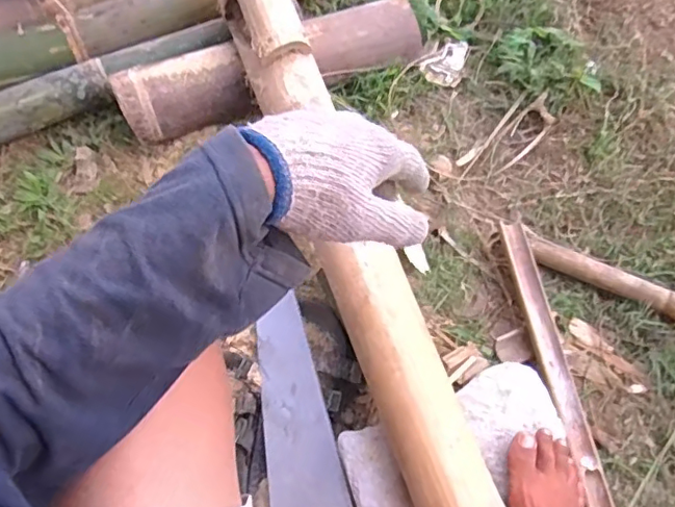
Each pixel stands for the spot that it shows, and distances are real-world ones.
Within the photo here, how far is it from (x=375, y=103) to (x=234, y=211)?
2.036ft

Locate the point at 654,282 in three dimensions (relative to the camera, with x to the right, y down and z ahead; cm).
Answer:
(44.3, 4.1, 80.3)

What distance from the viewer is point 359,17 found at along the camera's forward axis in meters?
0.886

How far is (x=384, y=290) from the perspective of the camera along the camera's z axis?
652 mm

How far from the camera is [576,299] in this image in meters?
0.807

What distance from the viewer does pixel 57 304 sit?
310 millimetres

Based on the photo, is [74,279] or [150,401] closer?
[74,279]

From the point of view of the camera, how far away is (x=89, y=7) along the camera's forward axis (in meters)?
0.896

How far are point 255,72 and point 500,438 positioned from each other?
21.70 inches

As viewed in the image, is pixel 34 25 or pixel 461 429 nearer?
pixel 461 429

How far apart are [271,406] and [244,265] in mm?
417

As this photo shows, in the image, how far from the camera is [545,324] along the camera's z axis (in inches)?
30.58

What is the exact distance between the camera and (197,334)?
341 millimetres

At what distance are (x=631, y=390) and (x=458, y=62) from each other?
1.833 feet

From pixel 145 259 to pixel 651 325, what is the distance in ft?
2.341

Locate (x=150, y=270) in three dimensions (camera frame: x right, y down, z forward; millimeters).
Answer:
(-100, 10, 315)

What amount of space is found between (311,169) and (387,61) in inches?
23.94

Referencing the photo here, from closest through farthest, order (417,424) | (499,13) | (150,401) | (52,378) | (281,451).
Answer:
1. (52,378)
2. (150,401)
3. (417,424)
4. (281,451)
5. (499,13)

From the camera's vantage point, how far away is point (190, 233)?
31.5cm

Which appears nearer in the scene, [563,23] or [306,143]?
[306,143]

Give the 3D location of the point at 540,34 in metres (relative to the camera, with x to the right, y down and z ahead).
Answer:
(0.310, -0.331, 0.911)

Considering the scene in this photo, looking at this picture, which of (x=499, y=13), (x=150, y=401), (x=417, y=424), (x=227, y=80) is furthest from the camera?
(x=499, y=13)

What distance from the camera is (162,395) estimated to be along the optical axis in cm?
36.7
